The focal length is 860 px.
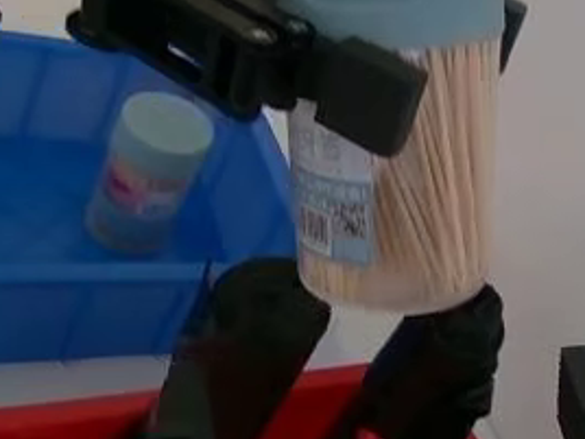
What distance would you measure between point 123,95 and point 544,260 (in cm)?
26.3

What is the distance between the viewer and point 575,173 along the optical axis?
0.450m

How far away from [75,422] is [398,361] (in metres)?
0.124

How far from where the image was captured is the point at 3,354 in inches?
16.22

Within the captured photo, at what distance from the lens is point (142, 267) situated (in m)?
0.410

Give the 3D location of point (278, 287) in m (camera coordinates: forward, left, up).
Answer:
(0.283, 0.004, -0.021)

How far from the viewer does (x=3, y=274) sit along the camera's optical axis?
37.8 centimetres

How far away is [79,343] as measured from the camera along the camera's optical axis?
1.398 ft

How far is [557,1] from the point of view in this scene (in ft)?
1.491

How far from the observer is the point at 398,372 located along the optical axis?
0.334 m

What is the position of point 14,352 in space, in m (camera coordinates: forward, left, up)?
(0.414, 0.126, -0.060)

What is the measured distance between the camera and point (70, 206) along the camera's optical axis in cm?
49.7

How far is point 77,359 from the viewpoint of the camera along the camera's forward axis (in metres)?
0.433

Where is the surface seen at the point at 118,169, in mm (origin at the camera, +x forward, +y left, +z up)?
(450, 88, 27)
